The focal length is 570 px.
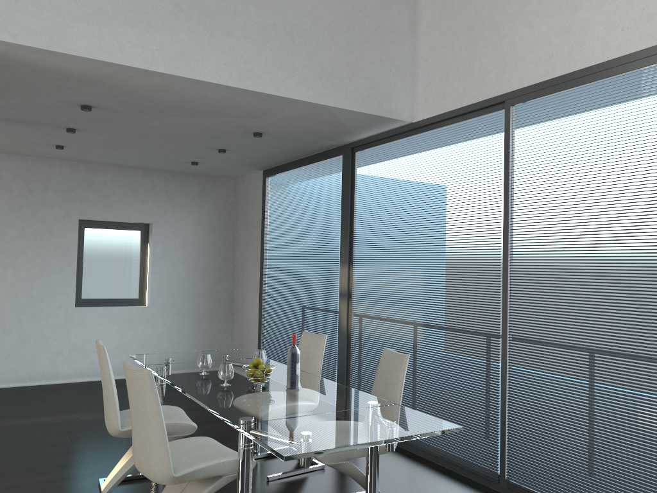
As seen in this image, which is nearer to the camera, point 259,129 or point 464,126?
point 464,126

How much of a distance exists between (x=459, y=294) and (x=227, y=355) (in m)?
1.92

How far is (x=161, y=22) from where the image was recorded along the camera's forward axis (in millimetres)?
3678

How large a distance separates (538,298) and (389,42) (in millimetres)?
2391

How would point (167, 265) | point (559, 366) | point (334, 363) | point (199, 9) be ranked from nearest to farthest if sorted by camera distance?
point (559, 366)
point (199, 9)
point (334, 363)
point (167, 265)

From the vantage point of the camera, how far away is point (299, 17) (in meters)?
4.21

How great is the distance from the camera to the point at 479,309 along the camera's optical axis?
13.2ft

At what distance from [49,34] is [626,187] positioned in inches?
134

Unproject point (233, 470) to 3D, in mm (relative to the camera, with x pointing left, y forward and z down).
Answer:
(485, 2917, 1147)

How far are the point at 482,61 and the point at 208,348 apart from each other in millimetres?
5380

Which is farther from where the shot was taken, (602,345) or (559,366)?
(559,366)

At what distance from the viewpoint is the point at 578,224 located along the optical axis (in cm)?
339

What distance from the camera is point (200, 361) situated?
3.78 metres

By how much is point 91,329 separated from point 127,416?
3.72 meters

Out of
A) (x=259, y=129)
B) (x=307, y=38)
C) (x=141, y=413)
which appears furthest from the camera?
(x=259, y=129)

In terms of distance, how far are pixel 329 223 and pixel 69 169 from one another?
11.3 feet

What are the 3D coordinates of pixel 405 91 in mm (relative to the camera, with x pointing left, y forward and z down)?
(-635, 4713, -1284)

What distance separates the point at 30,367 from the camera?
22.0 feet

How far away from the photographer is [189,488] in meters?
2.95

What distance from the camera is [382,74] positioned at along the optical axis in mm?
4594

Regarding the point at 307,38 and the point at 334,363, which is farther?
the point at 334,363

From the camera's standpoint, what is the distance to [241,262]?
780 cm

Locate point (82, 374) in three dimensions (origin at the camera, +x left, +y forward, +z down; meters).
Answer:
(3.02, 6.99, 1.57)
